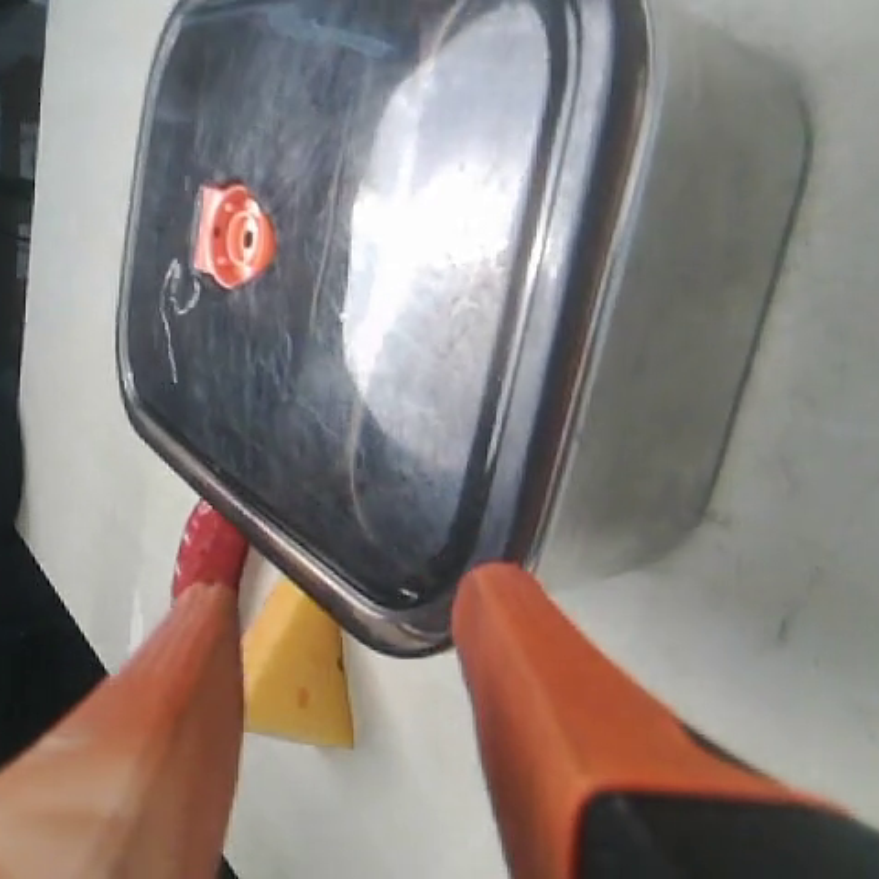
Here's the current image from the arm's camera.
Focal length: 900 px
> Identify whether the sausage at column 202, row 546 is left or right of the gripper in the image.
left
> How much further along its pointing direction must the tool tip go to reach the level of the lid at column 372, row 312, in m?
~0.089 meters
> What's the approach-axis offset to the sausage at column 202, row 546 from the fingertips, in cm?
~26.2 centimeters
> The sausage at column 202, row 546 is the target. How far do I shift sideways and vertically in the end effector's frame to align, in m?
left 0.066 meters, down 0.132 meters
